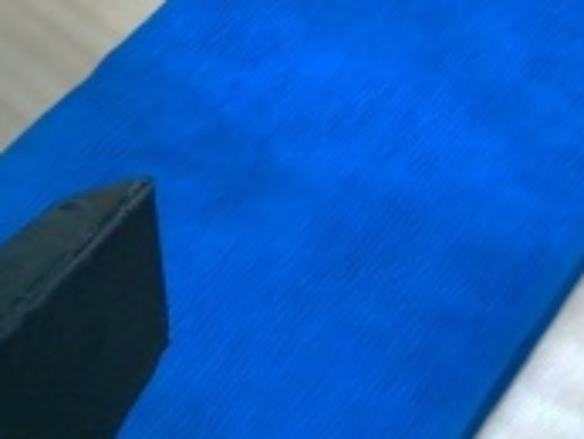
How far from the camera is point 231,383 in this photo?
176 millimetres

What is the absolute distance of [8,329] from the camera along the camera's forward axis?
0.069 metres

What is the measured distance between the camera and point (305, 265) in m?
0.187

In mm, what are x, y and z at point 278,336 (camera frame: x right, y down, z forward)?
(-2, 27, 179)

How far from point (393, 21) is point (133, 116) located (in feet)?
0.267

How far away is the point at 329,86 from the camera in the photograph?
0.698 feet

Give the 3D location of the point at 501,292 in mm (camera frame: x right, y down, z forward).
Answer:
(50, 18, 172)

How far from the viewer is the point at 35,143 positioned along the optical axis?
0.223 meters

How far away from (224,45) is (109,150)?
0.046m

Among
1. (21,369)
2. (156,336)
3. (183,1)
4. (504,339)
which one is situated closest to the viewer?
(21,369)

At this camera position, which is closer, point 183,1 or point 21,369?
point 21,369

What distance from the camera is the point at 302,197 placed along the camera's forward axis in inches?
7.75

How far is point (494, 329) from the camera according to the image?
0.555 feet

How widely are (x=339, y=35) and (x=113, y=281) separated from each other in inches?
5.98

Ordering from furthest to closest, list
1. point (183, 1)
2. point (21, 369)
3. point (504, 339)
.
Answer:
1. point (183, 1)
2. point (504, 339)
3. point (21, 369)

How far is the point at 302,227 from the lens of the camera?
193 mm

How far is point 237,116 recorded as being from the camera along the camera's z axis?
0.702ft

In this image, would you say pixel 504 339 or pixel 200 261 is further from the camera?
pixel 200 261

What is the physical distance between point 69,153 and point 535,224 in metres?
0.130

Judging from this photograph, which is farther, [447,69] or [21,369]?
[447,69]

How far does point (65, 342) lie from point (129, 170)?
139mm

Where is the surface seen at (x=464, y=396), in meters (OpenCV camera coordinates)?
(0.039, 0.040, 0.164)

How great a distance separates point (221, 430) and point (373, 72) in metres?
0.105
